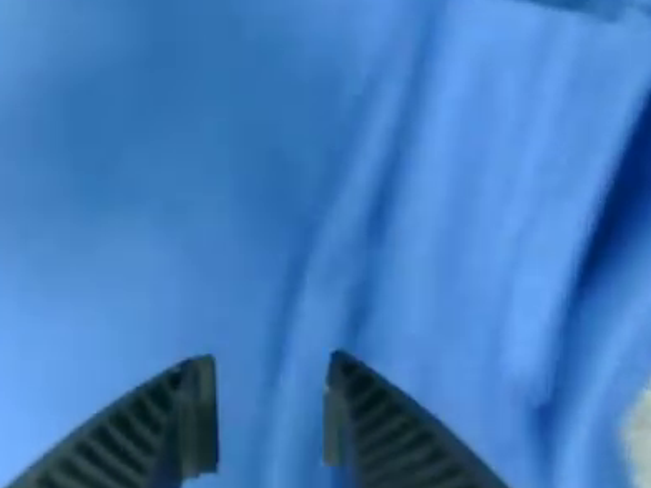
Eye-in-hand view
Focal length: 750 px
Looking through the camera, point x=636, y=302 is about 0.157 meters away.
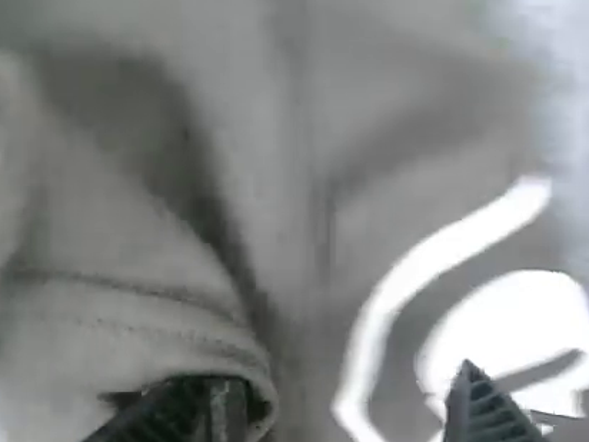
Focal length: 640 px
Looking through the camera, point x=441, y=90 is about 0.122 meters away.
